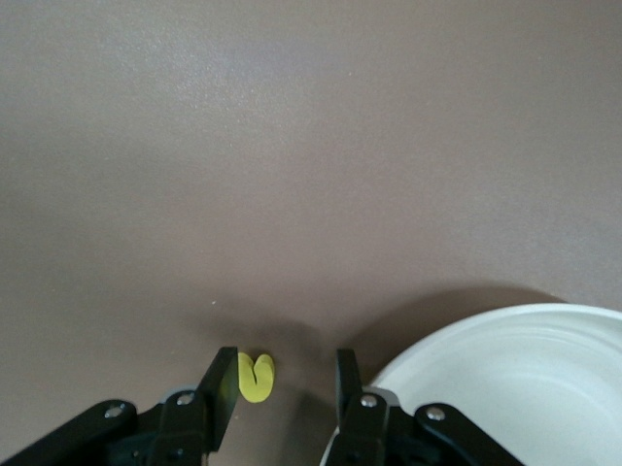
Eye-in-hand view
is the small yellow letter at pixel (255, 377) on the left of the claw? Write 1 for yes and 0 for no.

1

In the frame, is the small yellow letter at pixel (255, 377) to the right or to the left of the beige plate at pixel (505, 380)?

Left.

